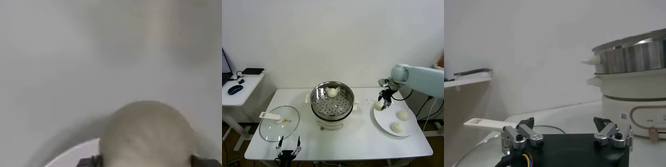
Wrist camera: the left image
[request] I'm trying to tell which is farther from the camera, the point at [15, 21] or the baozi at pixel [146, 145].
[reply] The point at [15, 21].
[request] How far from the camera would you say the point at [79, 15] is? Answer in millimetres. No need to be exact.
[reply] Approx. 410 mm.
[request] Based on this photo, what's the distance between the point at [79, 15] and the baozi at pixel [146, 145]? Answer in millimetres. No need to be exact.
[reply] Approx. 242 mm.
[request] Please tell me the depth of the point at [53, 73] as seen from the camera. Answer in millimetres. No need to be exact.
[reply] Approx. 406 mm.
[request] Is the camera more than 300 mm away from the point at [205, 23]? Answer yes or no.
[reply] Yes.
